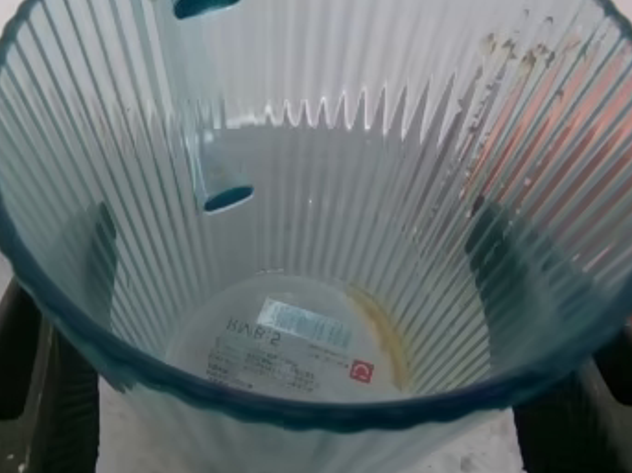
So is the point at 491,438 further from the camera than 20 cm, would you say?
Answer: yes
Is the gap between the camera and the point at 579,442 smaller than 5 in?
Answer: yes
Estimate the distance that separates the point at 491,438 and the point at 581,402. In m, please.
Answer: 0.23 m
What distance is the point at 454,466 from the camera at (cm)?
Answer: 29 cm
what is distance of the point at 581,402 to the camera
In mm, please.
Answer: 85 mm
